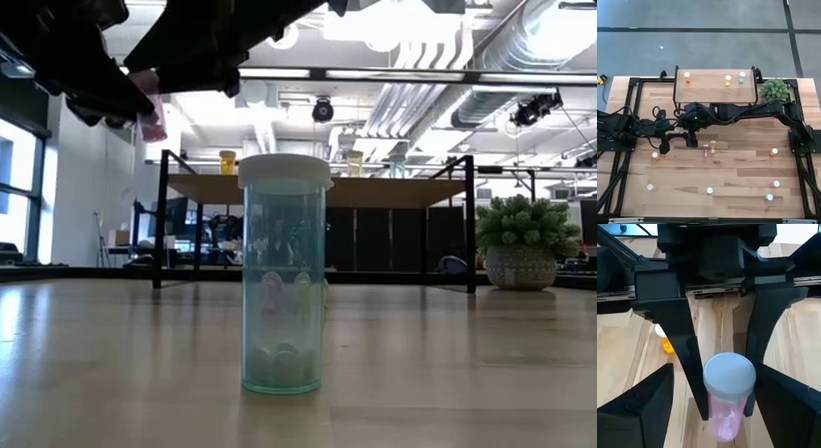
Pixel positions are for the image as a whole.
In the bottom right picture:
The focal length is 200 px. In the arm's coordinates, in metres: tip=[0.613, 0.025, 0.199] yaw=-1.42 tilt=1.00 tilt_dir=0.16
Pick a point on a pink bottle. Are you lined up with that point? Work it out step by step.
Pink bottle: pixel (725, 420)
Going straight down, the gripper lands at: (716, 370)
Gap right in the picture ≈ 0.006 m
Gap up in the picture ≈ -0.020 m
Picture right, in the arm's axes = (cos(yaw), sin(yaw)) = (cos(-1.42), sin(-1.42)) = (0.150, -0.989)
Picture up, in the arm's axes = (-sin(yaw), cos(yaw)) = (0.989, 0.150)
Move = gap right · picture right + gap up · picture up = 0.006 · (0.150, -0.989) + (-0.020) · (0.989, 0.150) = (-0.019, -0.009) m
Target = tip + move = (0.613, 0.025) + (-0.019, -0.009) = (0.594, 0.016) m
Distance to move = √((-0.019)² + (-0.009)²) = 0.021 m
Lined up (within 0.02 m)? 0.021 ≥ 0.02, so no
